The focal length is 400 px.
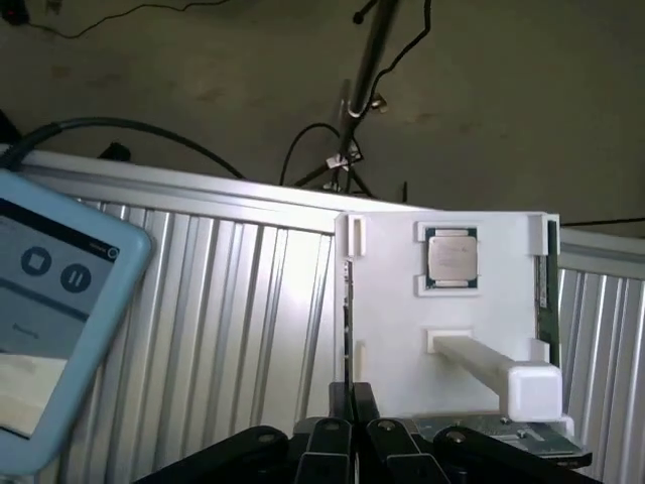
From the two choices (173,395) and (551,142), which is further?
(551,142)

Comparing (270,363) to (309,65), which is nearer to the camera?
(270,363)

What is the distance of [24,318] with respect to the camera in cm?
31.7

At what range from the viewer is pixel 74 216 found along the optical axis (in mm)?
319

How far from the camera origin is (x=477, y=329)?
0.352 meters

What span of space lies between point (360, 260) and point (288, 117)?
0.995 m

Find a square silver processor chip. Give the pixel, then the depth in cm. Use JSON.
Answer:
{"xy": [452, 258], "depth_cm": 34.0}

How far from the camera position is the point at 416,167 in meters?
1.249

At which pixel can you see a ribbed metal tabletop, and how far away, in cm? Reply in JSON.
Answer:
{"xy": [242, 304], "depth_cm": 35.5}

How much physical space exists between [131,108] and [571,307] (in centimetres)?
128.5

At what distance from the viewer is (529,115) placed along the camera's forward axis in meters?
1.285

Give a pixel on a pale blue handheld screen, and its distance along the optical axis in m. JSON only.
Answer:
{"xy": [50, 334], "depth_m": 0.316}

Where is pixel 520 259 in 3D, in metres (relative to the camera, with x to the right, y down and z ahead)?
(0.179, 0.012, 0.356)

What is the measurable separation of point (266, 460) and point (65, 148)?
4.569ft

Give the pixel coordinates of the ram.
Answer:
[348,323]

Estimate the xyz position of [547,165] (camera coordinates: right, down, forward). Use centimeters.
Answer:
(73.3, -26.2, 127.5)

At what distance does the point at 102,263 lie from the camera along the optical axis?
322mm

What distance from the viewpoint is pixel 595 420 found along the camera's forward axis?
1.192ft

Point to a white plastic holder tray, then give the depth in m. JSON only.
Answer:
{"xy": [404, 304], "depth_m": 0.351}

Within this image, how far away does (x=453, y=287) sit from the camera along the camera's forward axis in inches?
13.51

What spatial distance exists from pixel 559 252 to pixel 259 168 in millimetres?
1006
